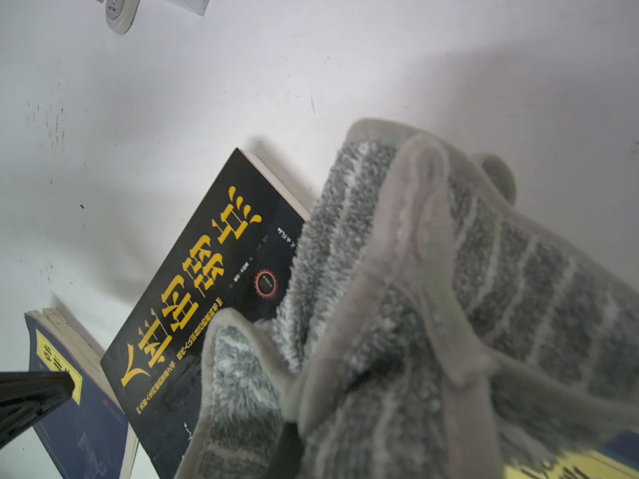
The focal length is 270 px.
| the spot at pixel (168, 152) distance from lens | 9 inches |
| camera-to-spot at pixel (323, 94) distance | 7 inches |
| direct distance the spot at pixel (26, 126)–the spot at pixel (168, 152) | 12 inches |
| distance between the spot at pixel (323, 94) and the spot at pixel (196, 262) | 5 inches |
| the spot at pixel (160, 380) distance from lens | 8 inches |
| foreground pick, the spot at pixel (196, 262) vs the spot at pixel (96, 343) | the spot at pixel (196, 262) |
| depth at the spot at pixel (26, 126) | 14 inches |
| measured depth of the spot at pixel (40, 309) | 13 inches |
